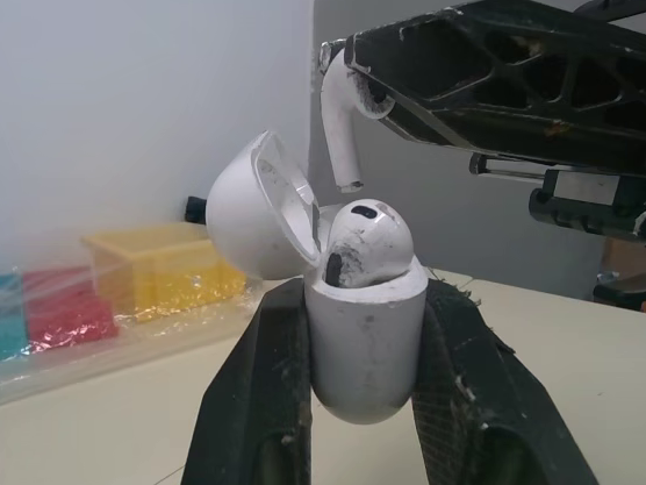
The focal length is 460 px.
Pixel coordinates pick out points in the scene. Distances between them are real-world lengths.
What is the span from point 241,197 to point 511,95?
0.046 m

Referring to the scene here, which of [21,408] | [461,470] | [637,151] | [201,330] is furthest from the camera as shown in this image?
[201,330]

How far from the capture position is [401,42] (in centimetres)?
7.1

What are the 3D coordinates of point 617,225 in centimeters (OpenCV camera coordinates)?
(6.2, -0.4, 9.6)

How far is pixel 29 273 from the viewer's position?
49.2 centimetres

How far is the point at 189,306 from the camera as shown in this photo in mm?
467

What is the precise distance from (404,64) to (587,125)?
34 millimetres

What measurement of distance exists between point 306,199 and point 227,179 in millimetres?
16

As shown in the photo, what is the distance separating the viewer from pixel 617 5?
102mm

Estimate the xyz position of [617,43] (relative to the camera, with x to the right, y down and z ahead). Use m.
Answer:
(0.047, -0.032, 0.073)

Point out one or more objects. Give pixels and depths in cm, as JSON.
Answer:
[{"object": "white earbud case", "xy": [365, 346], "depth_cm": 7.1}]

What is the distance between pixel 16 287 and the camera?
445 millimetres

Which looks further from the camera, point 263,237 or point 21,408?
point 21,408

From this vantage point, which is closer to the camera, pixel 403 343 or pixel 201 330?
pixel 403 343

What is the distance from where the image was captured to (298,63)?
870mm

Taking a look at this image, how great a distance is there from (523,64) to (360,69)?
25 millimetres

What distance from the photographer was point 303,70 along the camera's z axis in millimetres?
887

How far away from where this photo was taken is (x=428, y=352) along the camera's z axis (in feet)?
0.238
